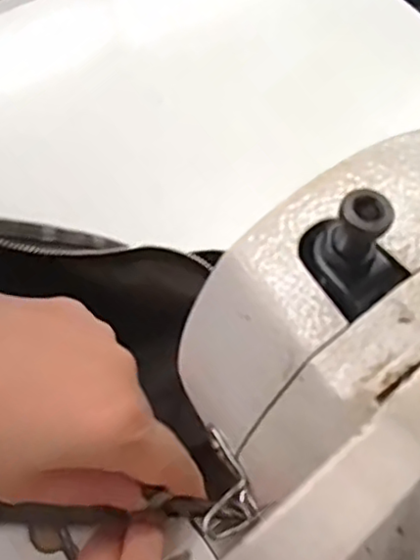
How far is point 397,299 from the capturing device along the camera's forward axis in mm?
128

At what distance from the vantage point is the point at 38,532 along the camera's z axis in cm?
31.1

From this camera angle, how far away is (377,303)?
0.129 metres

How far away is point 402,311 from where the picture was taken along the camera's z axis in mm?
127

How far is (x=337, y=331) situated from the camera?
0.421ft

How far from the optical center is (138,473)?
0.268 m
